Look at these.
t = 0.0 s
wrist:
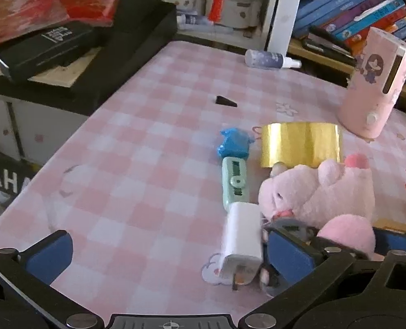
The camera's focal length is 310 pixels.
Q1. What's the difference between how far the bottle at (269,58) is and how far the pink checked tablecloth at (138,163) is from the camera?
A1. The bottle at (269,58) sits 237 mm further back.

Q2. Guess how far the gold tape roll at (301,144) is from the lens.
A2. Roughly 278 mm from the viewpoint.

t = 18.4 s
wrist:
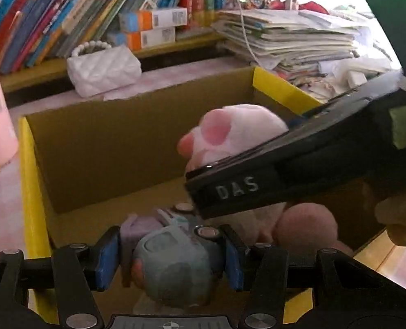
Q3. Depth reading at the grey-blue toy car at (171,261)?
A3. I'd say 115 mm.

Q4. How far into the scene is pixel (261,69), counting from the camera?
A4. Depth: 305 mm.

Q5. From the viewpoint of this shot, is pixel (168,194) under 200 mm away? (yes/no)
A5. no

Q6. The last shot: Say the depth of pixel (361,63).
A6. 560 mm from the camera.

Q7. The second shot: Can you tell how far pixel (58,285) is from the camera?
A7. It's 71 mm away.

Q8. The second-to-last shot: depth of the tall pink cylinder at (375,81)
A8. Depth: 390 mm.

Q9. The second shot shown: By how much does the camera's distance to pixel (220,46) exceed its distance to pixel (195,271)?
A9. Roughly 582 mm.

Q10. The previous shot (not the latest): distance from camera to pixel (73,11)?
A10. Looks like 507 mm.

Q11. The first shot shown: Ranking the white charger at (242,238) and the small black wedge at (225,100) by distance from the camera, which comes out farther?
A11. It's the small black wedge.

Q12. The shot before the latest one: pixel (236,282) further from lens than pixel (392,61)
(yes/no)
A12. no

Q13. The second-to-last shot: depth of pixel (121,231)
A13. Roughly 250 mm.

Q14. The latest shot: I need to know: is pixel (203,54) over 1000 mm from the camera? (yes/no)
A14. no

